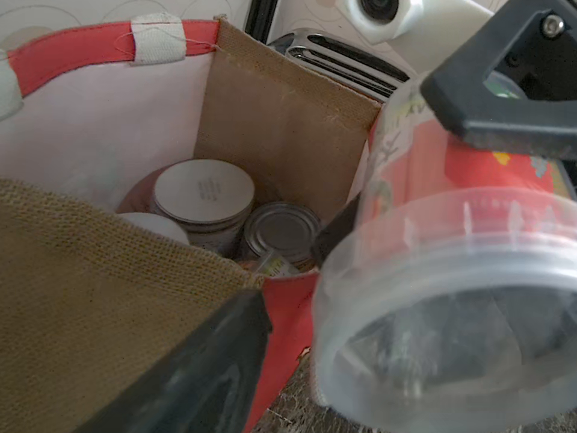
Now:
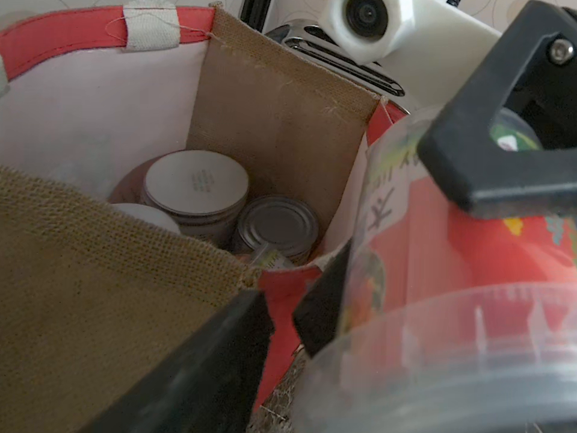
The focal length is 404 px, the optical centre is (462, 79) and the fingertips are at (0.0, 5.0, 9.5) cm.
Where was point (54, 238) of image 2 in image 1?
[67, 249]
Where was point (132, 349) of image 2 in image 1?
[141, 354]
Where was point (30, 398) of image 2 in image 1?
[46, 401]
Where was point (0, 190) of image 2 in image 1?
[17, 203]
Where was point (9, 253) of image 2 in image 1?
[28, 263]
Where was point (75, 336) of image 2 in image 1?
[88, 341]
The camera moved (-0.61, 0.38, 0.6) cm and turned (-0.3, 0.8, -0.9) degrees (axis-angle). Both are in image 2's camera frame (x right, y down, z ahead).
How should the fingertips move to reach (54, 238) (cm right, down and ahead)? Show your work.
Same point in image 1: (67, 249)
Lens distortion: small
Without the rotation = (67, 249) rotated by (0.3, -0.8, 0.9) degrees = (54, 243)
Shift in y = 243 - 238 = 5 px, too small to triangulate
Depth ≈ 17.1 cm
Right of the camera ≈ -17.4 cm
Down from the camera ≈ 6.3 cm
Offset = (right, down, depth) - fingertips = (-17.4, 6.3, 17.1) - (0.0, 5.0, 9.5) = (-17.4, 1.3, 7.6) cm
Is that point where the fingertips would close? no
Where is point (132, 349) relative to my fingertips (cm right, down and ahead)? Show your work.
Same point in image 1: (141, 354)
Lens distortion: small
Without the rotation = (141, 354) rotated by (0.3, -0.8, 0.9) degrees = (129, 349)
Shift in x = 129 - 132 = -3 px, too small to triangulate
Depth ≈ 18.2 cm
Right of the camera ≈ -15.0 cm
Down from the camera ≈ 11.4 cm
Offset = (right, down, depth) - fingertips = (-15.0, 11.4, 18.2) - (0.0, 5.0, 9.5) = (-15.0, 6.4, 8.7) cm
Is that point where the fingertips would close? no
